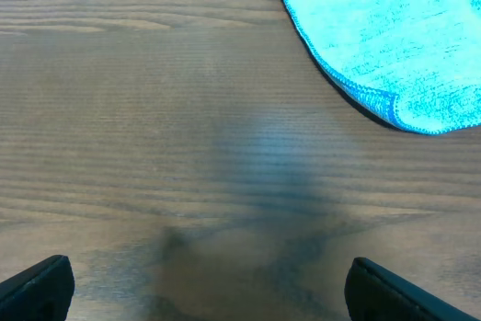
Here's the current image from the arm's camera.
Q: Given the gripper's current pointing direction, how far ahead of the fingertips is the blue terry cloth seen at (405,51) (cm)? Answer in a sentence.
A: In the pointing direction, the distance still to close between the jaws and the blue terry cloth is 17.6 centimetres.
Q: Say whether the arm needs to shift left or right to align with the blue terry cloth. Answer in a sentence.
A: Aligning the TCP with the blue terry cloth requires a shift to the right.
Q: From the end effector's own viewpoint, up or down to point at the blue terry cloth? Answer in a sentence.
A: From the wrist cam's viewpoint, getting the tool on the blue terry cloth means going up.
